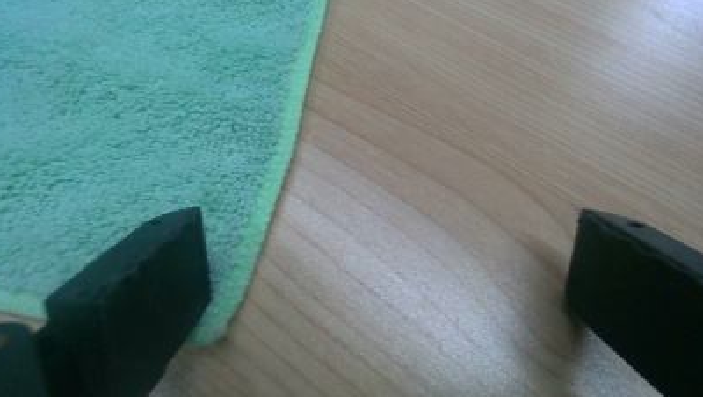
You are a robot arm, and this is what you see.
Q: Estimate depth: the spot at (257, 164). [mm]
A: 114 millimetres
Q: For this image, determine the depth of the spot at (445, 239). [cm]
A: 10.4 centimetres
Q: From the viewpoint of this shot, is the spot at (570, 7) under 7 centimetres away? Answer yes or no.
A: No
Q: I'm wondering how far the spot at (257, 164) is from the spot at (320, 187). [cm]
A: 2.1 centimetres
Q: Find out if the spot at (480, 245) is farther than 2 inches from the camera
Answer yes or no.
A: Yes
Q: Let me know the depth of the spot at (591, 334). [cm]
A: 9.3 centimetres
